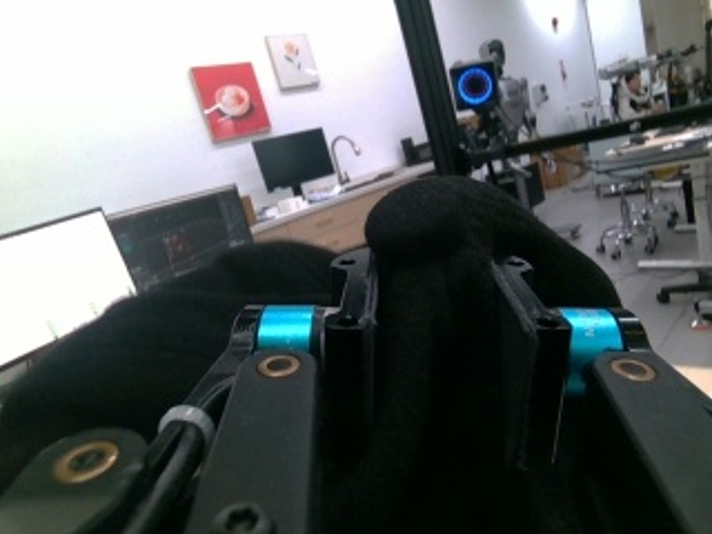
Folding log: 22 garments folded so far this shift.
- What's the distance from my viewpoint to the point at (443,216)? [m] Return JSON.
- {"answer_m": 0.1}
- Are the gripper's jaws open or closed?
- Partly open, with fabric between them
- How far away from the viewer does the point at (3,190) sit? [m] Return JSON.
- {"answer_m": 2.5}
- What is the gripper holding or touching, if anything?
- Black fabric
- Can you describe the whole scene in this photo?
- The view looks out over a gripper with black jaws and bright blue parts, with dark black fabric in front of it. Behind it is a bright room with monitors, a counter with a tall curved faucet, and two pictures on a white wall. On the right are a machine with a glowing blue ring, some wheeled seating and a person in the background.
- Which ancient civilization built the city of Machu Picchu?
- Machu Picchu was built by the Inca.
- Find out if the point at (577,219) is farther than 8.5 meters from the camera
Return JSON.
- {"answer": false}
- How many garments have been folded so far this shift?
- 22 garments have been folded so far this shift.
